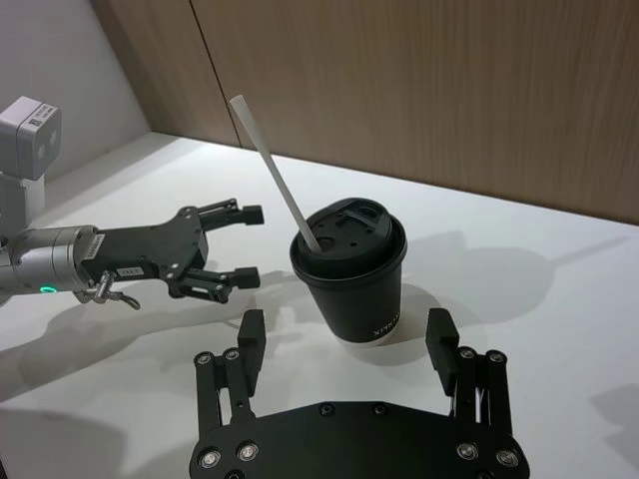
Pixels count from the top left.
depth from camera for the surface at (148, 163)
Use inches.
about 30.9 inches
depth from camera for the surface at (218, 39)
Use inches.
about 24.4 inches
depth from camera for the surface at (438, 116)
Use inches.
about 17.8 inches
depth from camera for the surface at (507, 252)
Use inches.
about 15.3 inches
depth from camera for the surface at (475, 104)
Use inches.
about 16.3 inches
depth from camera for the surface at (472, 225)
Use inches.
about 17.0 inches
